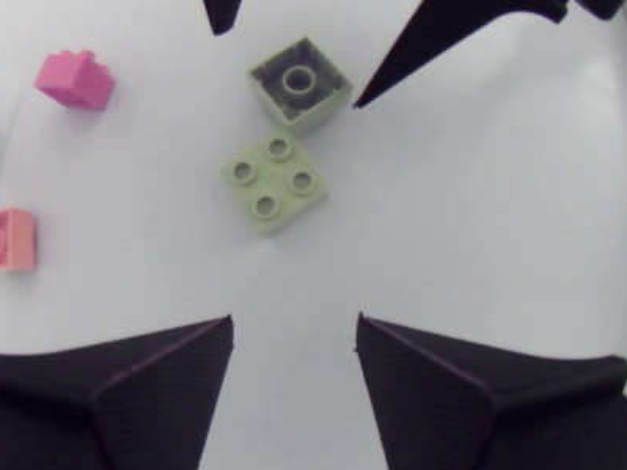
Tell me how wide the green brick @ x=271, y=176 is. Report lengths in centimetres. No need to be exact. Approximately 3 centimetres
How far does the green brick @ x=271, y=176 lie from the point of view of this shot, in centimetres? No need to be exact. Approximately 13 centimetres
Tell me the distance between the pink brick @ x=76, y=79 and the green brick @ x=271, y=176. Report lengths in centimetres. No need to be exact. Approximately 11 centimetres
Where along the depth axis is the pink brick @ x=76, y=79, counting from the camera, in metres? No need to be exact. Approximately 0.13 metres
